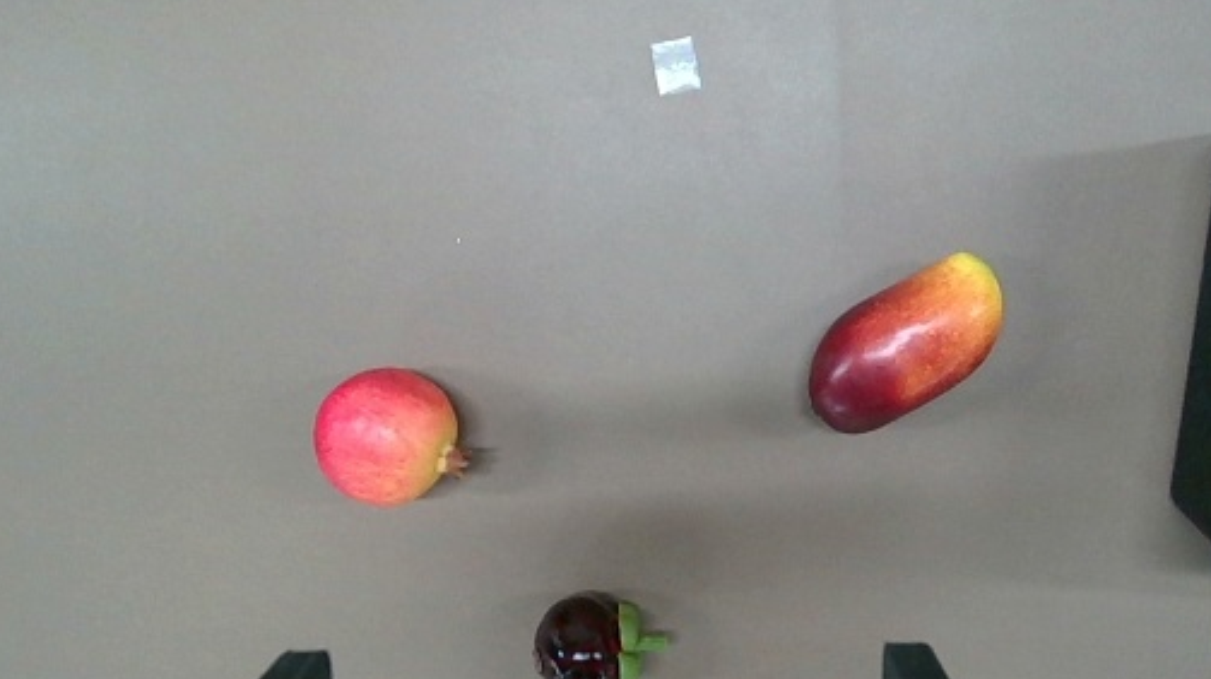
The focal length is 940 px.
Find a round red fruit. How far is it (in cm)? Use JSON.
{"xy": [388, 437], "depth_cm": 50.0}
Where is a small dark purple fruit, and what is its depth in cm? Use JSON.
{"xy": [588, 648], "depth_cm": 52.5}
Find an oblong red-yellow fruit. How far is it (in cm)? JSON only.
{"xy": [904, 343], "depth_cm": 48.9}
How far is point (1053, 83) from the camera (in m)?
0.521
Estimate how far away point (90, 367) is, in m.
0.578
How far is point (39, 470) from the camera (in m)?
0.589
